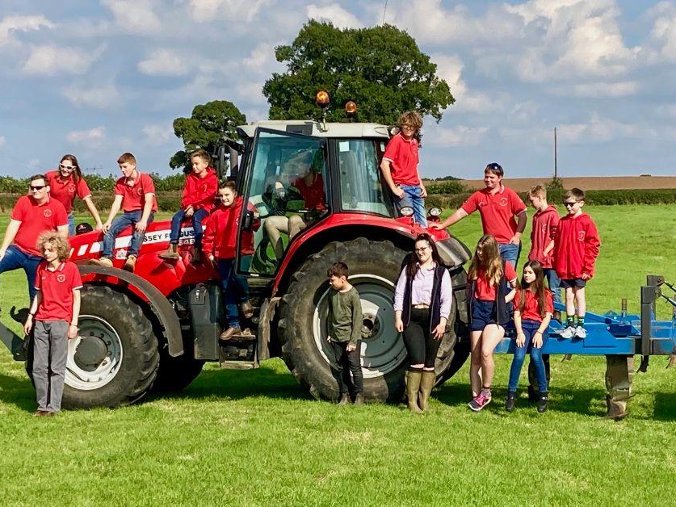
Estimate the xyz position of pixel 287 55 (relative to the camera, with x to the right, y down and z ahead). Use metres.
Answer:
(-3.01, -11.95, 58.81)

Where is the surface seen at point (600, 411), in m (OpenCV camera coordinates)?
(2.36, 1.42, 8.66)

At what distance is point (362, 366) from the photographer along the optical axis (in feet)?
28.9

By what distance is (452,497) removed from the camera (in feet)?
19.2

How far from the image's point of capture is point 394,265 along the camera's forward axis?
27.9 ft

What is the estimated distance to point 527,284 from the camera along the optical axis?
833cm

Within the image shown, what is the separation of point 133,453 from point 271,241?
254cm

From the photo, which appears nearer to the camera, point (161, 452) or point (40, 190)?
point (161, 452)

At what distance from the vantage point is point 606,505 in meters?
5.76

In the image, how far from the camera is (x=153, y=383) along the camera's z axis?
917cm

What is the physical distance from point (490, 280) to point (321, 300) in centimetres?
150

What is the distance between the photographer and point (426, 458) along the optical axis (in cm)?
673

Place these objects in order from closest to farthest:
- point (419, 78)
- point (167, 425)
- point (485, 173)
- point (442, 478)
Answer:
point (442, 478), point (167, 425), point (485, 173), point (419, 78)

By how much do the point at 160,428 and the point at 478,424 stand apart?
8.38 feet

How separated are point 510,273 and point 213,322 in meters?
2.69

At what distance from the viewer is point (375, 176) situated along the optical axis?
8900mm

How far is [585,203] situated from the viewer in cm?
4529

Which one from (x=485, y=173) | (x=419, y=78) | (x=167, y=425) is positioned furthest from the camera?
(x=419, y=78)

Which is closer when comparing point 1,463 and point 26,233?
point 1,463

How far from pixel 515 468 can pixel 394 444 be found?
3.31ft

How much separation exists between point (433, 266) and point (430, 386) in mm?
1042

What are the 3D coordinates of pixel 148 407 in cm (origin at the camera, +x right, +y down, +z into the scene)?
(-171, 139, 884)

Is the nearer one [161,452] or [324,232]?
[161,452]
